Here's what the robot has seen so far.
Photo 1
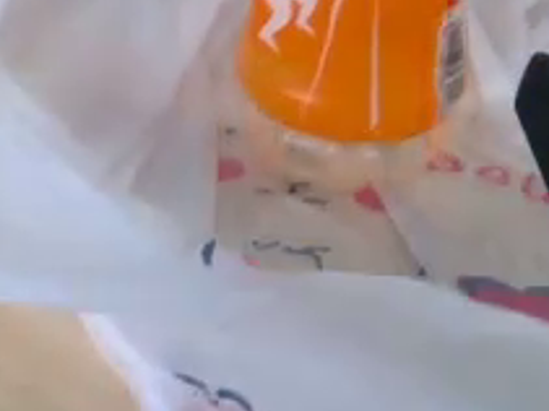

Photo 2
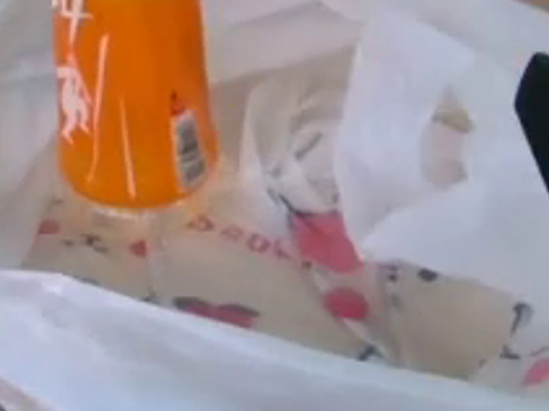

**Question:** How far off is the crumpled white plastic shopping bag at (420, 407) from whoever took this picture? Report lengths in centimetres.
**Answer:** 24.6 cm

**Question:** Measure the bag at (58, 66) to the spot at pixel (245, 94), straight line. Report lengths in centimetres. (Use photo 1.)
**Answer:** 6.0 cm

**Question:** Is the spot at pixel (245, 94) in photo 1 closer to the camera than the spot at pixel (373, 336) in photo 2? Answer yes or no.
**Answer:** yes

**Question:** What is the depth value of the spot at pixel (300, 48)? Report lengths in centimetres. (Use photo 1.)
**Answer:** 24.1 cm

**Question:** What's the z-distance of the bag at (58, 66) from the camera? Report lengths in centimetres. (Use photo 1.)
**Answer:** 24.5 cm

